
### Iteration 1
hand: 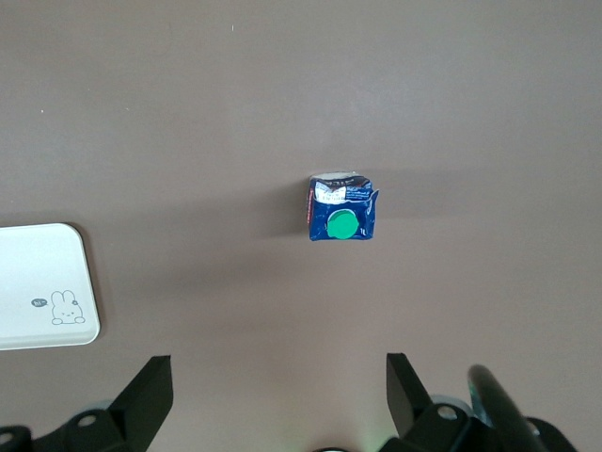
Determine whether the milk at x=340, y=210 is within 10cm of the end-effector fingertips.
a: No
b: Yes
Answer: a

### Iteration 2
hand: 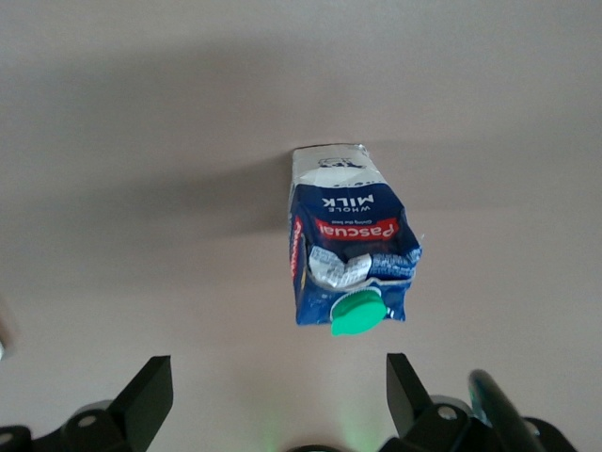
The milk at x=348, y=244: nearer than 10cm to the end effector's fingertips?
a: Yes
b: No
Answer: a
